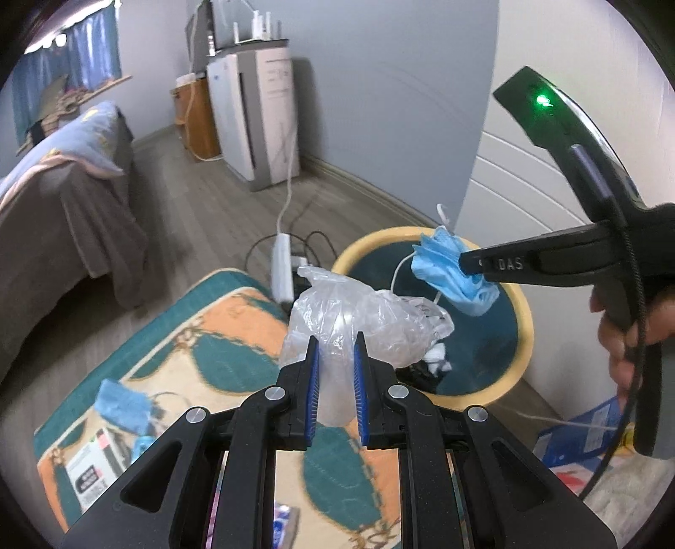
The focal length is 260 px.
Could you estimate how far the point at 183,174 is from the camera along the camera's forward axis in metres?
1.189

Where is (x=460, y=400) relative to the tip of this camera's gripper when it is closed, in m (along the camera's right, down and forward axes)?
(0.111, 0.076, 0.068)

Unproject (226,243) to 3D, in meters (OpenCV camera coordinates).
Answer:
(-0.353, -0.111, 0.764)

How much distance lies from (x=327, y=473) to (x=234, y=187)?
1.100m

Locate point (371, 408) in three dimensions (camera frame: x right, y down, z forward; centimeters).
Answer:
(1.0, 3.9, 7.2)

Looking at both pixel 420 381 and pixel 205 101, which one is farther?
pixel 205 101

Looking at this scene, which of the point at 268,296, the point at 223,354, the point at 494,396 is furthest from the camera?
the point at 268,296

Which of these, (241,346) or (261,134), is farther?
(261,134)

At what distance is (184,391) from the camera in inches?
9.22

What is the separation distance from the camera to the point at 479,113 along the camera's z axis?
1.395ft

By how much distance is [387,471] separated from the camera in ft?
0.597

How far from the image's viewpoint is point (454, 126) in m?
0.496

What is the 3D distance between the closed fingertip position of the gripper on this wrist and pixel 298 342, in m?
0.020

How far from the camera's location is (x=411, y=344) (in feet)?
0.434

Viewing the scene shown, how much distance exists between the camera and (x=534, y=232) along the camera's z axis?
322mm

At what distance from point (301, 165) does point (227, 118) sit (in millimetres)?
400

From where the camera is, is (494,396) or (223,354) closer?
(494,396)

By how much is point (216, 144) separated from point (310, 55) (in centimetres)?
85.5

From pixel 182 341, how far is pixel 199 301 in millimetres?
59

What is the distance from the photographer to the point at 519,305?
27.6cm

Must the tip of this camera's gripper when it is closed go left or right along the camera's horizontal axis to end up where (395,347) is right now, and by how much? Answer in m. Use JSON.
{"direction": "right", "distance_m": 0.030}

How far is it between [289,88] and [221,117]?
330mm

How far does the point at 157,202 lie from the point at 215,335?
1.099 metres

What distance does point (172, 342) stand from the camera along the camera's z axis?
26.6 cm

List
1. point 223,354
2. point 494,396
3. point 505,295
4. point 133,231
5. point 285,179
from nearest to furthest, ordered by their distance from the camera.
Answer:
1. point 494,396
2. point 223,354
3. point 505,295
4. point 133,231
5. point 285,179

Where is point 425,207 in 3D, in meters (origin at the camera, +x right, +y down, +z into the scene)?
(0.255, -0.208, 0.707)

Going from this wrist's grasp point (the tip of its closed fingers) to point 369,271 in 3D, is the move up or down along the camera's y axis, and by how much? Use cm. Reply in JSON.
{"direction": "up", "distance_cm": 4.4}
